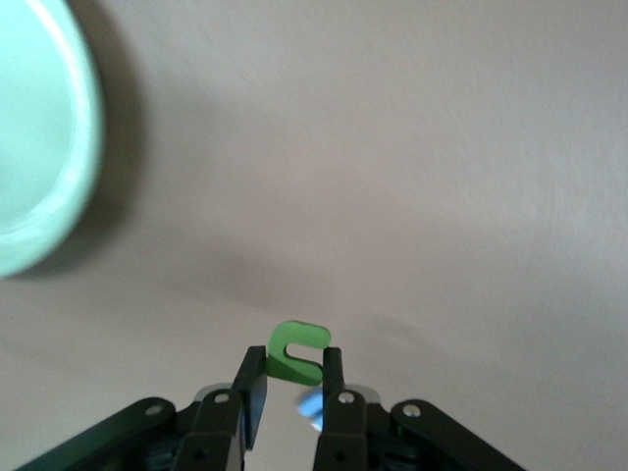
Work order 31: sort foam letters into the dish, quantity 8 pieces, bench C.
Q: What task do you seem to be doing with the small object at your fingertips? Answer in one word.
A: Grasping
Q: The spot at (340, 130) or the green u-shaped letter at (278, 348), farther from camera?
A: The spot at (340, 130)
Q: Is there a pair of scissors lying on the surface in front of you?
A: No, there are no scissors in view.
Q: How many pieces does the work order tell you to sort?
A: The work order says to sort 8 pieces.
Q: The spot at (181, 183) closer than 4 inches to the lens?
A: No
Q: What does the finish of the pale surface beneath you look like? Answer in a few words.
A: Smooth and plain, faintly shiny
